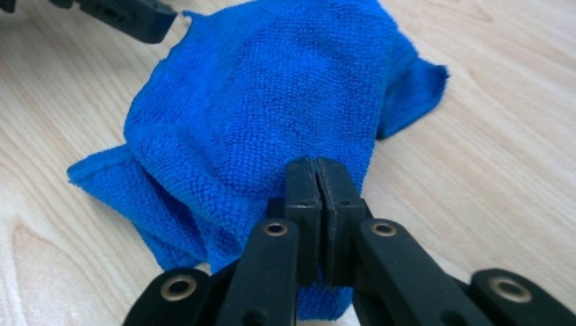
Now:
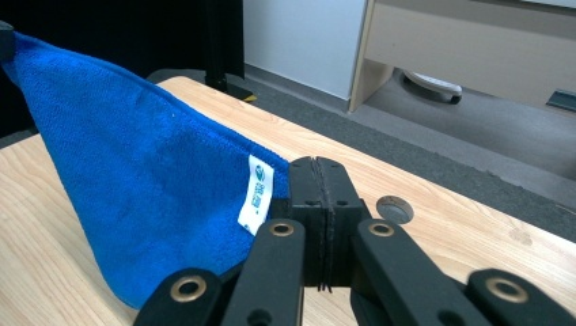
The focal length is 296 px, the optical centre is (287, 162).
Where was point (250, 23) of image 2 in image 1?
out of view
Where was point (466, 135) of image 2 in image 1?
out of view
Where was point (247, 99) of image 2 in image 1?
out of view
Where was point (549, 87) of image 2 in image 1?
out of view
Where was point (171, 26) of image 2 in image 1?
out of view
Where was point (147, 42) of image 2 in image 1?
out of view
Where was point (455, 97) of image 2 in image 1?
out of view
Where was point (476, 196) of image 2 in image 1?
out of view
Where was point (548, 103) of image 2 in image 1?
out of view
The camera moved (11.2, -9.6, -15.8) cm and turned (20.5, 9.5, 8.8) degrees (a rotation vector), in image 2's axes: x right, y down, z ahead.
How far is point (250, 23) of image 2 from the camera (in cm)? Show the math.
In image 1: out of view, so can't triangulate
Depth ≈ 176.5 cm
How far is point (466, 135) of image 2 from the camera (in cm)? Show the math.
In image 1: out of view, so can't triangulate
Depth ≈ 153.2 cm
